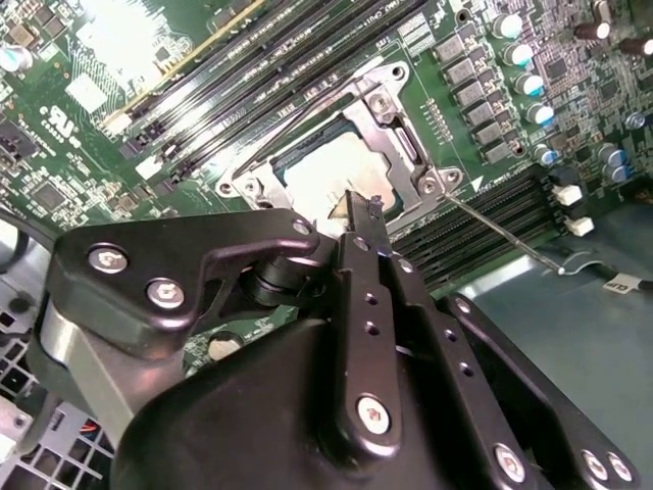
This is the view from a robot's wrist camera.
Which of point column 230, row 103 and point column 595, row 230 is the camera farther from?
Point column 595, row 230 is deeper.
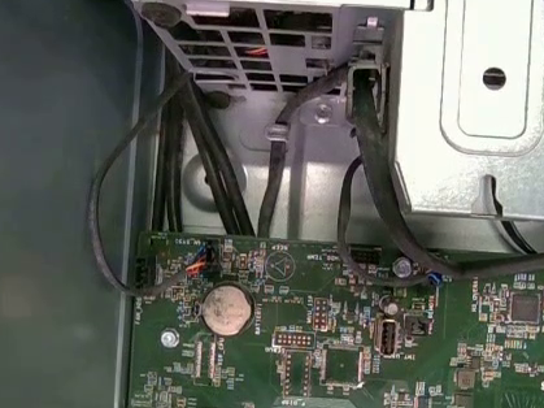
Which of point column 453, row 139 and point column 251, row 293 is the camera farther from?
Point column 251, row 293 is deeper.
